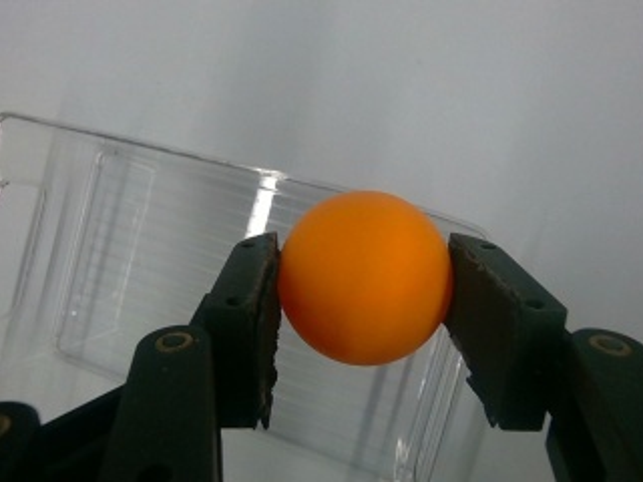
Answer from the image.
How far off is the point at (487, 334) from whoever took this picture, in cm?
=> Approximately 7.6 cm.
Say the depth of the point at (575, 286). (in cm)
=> Approximately 24.2 cm.
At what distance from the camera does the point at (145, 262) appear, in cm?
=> Approximately 29.6 cm.
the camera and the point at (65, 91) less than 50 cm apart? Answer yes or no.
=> Yes.
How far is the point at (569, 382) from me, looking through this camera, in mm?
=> Approximately 64 mm.
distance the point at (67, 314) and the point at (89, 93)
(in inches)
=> Approximately 6.2 in.
